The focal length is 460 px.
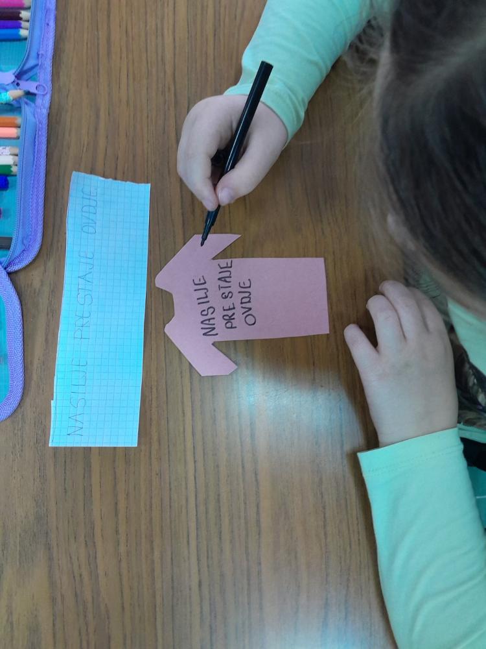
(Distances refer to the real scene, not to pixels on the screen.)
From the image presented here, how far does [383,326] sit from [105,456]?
33 centimetres

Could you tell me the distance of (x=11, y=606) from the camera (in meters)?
0.45

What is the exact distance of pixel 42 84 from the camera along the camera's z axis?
0.56m

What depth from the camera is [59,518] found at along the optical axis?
1.52 ft

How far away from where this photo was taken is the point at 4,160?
1.73 feet

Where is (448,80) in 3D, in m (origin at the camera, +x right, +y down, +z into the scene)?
(0.13, -0.16, 0.30)

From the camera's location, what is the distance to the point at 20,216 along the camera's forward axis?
0.52 meters

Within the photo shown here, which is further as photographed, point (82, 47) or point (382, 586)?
point (82, 47)

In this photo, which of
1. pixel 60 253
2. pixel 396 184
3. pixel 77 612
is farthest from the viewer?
pixel 60 253

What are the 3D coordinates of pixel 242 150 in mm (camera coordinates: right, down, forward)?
(-1, -198, 524)

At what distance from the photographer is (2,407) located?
48 cm

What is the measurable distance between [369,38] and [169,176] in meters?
0.30

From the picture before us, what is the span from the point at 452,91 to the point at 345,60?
36 cm

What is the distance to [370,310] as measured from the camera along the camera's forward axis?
52 cm

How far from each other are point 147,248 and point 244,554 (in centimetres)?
35

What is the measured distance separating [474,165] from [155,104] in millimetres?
415

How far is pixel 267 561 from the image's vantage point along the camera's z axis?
1.53ft

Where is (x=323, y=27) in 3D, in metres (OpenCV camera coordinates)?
(0.10, -0.35, 0.55)

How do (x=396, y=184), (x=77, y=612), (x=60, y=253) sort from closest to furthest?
(x=396, y=184) → (x=77, y=612) → (x=60, y=253)

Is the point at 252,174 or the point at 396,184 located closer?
the point at 396,184

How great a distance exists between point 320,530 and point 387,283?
0.28 m

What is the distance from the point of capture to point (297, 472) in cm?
49
